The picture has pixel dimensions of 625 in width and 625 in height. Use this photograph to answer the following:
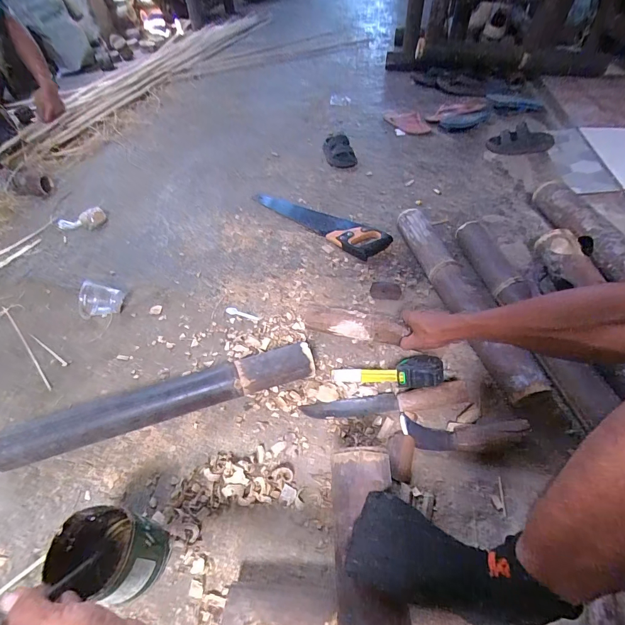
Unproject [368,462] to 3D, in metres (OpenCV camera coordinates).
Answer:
(0.073, 0.194, 0.455)

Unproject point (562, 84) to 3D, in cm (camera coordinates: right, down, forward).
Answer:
(80.7, -73.6, 113.5)

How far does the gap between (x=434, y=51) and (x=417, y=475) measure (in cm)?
164.1

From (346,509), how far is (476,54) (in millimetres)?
1617

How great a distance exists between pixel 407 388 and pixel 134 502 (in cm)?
48.4

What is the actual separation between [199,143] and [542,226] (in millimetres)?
1146

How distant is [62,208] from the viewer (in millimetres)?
1098

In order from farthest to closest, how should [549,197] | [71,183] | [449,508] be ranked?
[71,183], [549,197], [449,508]

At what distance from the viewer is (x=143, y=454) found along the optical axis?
1.972ft

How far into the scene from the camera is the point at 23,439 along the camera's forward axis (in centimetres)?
55.2

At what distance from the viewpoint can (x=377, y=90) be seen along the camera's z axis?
60.00 inches

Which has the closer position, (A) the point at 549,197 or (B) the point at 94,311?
(B) the point at 94,311

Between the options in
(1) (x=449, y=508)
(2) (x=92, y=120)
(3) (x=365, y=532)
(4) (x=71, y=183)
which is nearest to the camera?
(3) (x=365, y=532)

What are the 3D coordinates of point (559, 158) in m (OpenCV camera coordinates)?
(0.756, -0.472, 1.075)

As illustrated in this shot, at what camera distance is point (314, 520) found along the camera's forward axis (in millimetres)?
529

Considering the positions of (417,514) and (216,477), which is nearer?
(417,514)

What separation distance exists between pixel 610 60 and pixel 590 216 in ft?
2.895

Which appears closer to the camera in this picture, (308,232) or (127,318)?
(127,318)

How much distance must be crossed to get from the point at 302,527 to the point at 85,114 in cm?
158.3

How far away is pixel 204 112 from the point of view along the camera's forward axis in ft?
4.744

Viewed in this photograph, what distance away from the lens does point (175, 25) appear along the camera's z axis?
6.137ft

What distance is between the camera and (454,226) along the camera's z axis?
3.083 ft

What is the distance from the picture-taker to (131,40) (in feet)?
5.920
